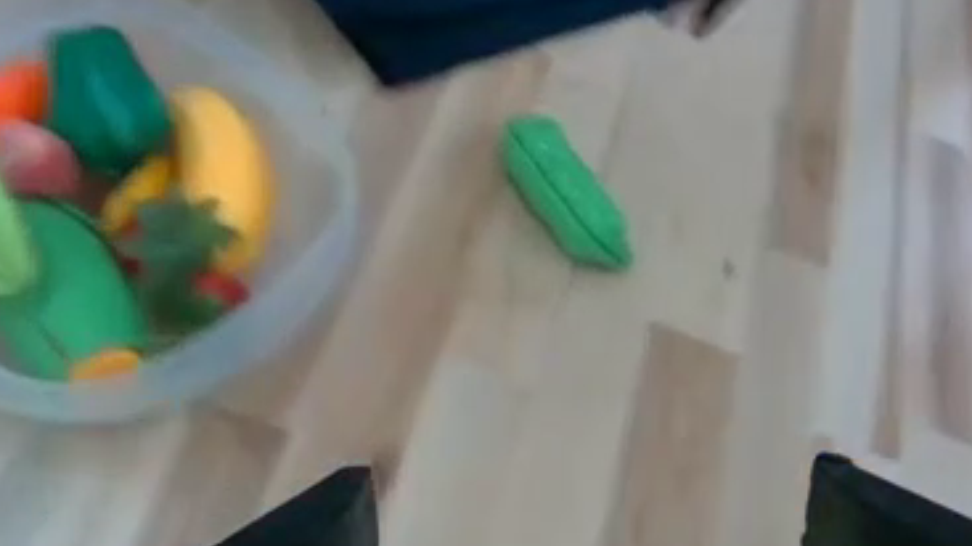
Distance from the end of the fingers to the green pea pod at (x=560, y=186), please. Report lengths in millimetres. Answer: 308
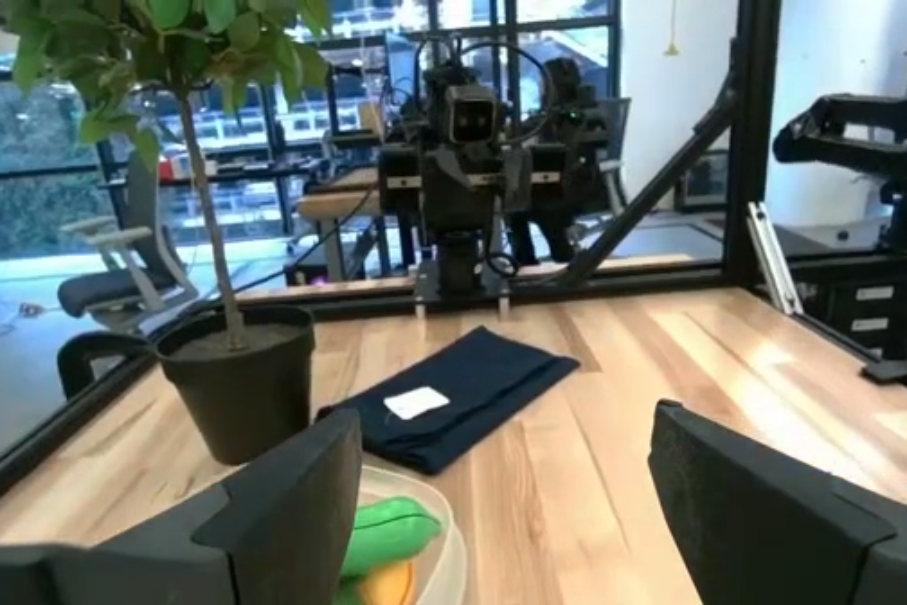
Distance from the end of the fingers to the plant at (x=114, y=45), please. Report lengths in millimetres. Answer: 394
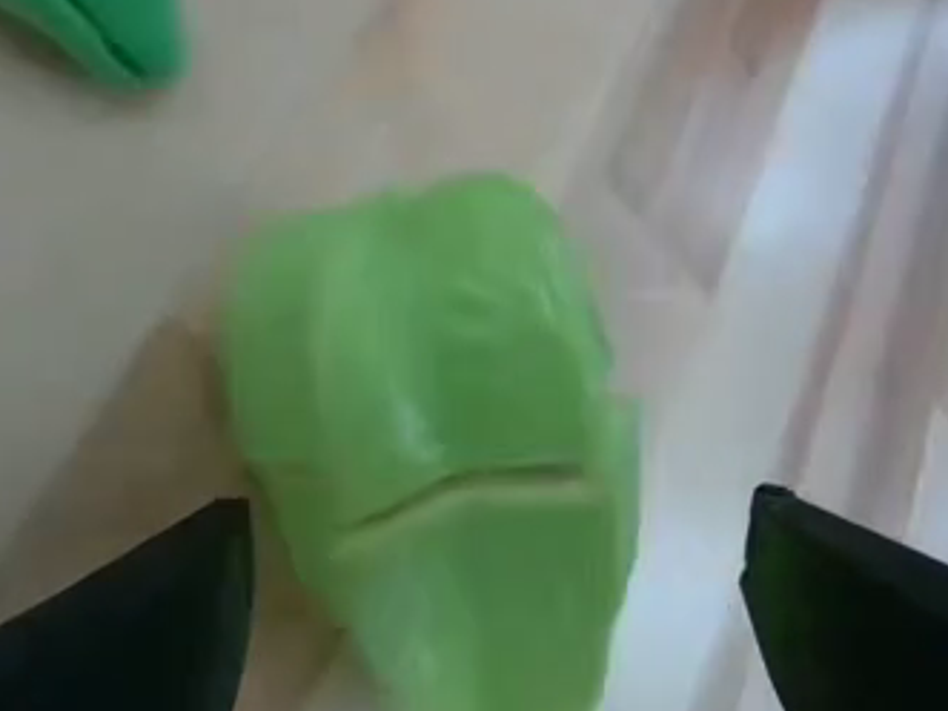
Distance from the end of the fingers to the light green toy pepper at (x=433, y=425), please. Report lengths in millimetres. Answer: 19
